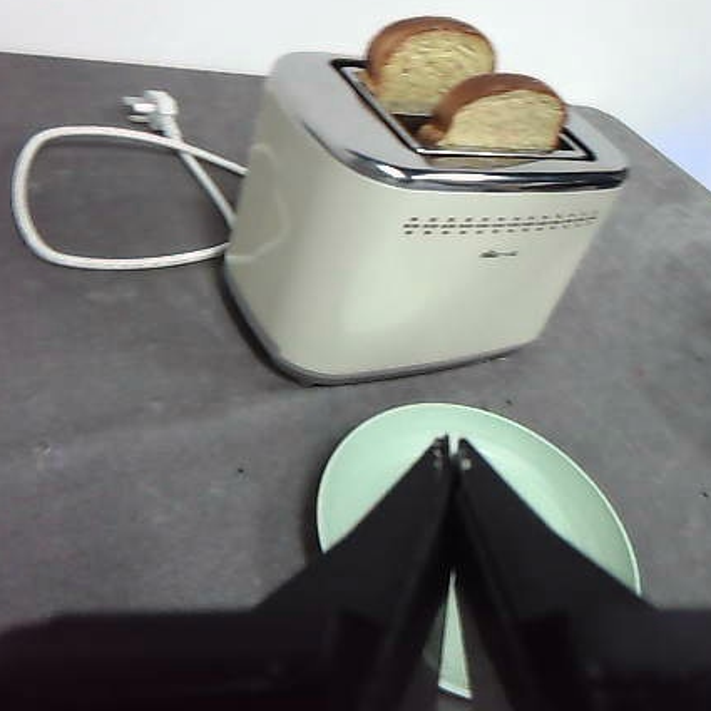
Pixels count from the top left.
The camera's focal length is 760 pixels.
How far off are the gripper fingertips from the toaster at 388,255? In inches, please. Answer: ~12.8 in
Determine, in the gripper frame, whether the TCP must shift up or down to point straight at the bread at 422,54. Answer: Up
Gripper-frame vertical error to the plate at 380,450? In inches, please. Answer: 7.1 in down
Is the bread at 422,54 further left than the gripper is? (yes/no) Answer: Yes
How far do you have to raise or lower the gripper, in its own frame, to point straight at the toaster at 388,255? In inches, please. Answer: 2.2 in down
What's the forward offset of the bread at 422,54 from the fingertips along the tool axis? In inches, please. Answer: ~16.0 in
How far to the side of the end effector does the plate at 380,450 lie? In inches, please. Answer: 1.7 in to the left
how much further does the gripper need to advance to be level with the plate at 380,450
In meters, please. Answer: ~0.305 m
